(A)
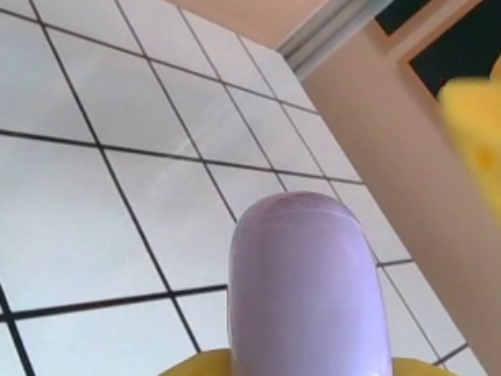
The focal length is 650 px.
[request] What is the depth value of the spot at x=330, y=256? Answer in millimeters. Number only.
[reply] 81
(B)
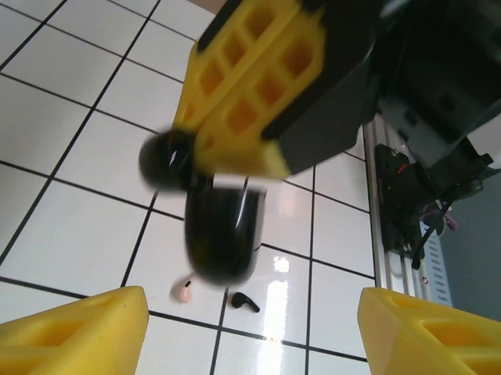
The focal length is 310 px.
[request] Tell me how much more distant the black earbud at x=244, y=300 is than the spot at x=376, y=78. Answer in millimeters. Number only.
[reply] 212
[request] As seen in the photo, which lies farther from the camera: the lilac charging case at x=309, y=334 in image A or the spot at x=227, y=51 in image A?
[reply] spot at x=227, y=51 in image A
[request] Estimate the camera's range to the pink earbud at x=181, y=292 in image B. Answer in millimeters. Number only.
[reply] 298
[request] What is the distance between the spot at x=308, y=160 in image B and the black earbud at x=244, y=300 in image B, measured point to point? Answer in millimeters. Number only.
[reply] 237
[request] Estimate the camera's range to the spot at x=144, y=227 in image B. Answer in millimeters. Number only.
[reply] 319
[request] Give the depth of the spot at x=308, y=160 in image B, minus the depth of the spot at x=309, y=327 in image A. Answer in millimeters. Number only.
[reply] 43
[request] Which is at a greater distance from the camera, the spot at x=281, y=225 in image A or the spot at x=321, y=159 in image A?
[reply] spot at x=321, y=159 in image A
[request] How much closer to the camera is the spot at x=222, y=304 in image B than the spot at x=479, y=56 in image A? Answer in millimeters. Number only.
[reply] 420
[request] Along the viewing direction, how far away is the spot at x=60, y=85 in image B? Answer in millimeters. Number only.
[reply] 354
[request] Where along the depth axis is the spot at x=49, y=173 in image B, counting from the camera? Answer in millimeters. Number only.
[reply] 305
